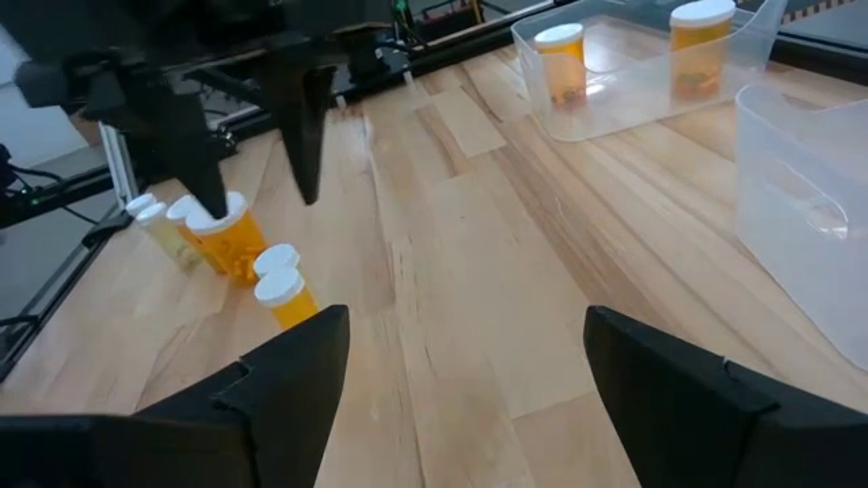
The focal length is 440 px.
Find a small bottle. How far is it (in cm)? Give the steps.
Pixel: (281, 292)
Edge pixels: (271, 311), (304, 283)
Span in the image = √((304 − 271)² + (311 − 283)²) = 43 px
Actual span ≈ 2.4 cm
Distance = focal length × actual span ÷ span in the image = 440 × 2.4 ÷ 43 = 24.6 cm
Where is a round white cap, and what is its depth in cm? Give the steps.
Pixel: (278, 256)
Edge pixels: (254, 265), (296, 252)
Span in the image = √((296 − 254)² + (265 − 252)²) = 44 px
Actual span ≈ 2.7 cm
Distance = focal length × actual span ÷ span in the image = 440 × 2.7 ÷ 44 = 27.0 cm
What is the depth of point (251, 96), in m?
0.651
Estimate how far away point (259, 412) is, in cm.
6.2
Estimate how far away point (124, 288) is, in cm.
42.3
